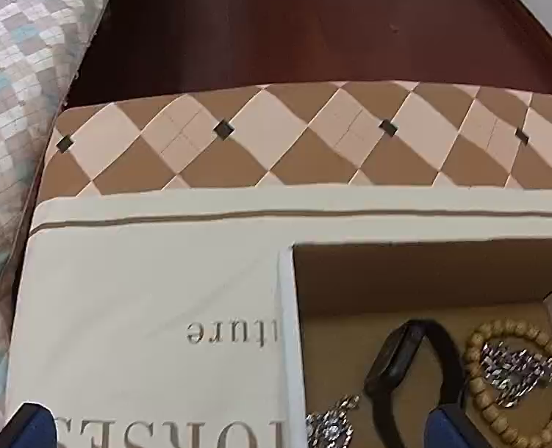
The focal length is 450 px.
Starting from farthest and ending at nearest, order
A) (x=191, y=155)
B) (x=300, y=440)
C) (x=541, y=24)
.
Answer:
(x=541, y=24) > (x=191, y=155) > (x=300, y=440)

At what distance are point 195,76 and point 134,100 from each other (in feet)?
2.54

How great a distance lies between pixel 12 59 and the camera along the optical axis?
14.68 inches

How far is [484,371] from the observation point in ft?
0.74

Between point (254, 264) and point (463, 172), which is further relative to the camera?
point (463, 172)

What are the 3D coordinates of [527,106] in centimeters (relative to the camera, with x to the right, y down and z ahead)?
(23.2, -11.3, 36.1)

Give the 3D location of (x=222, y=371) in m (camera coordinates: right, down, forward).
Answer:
(-0.028, 0.077, 0.226)

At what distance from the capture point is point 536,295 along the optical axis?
0.24 metres

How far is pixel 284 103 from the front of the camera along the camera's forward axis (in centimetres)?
33.9

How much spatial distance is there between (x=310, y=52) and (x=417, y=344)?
106.0 centimetres

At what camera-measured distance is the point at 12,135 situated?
1.105 ft

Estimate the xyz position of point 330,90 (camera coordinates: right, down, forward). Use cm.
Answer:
(4.4, -10.7, 34.9)

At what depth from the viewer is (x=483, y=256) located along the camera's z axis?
20.5 centimetres

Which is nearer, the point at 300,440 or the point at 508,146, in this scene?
the point at 300,440

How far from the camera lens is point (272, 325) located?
0.24 metres

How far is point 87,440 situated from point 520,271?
24.9 cm

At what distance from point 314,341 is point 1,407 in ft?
0.72

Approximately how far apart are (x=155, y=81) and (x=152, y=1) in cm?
44.5

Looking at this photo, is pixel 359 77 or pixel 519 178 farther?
pixel 359 77

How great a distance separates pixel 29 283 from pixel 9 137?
15.7cm

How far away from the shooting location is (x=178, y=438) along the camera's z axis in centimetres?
20.5

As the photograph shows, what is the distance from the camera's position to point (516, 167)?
0.32m

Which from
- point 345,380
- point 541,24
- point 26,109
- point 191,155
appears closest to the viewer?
point 345,380
